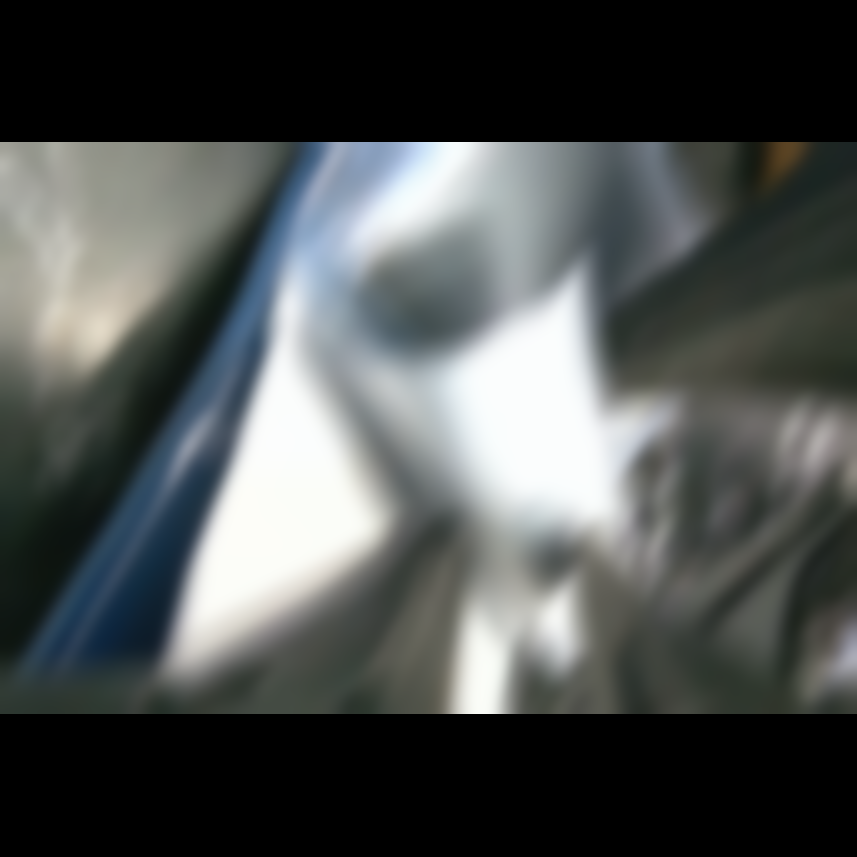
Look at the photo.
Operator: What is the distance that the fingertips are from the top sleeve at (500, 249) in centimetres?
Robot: 5.6
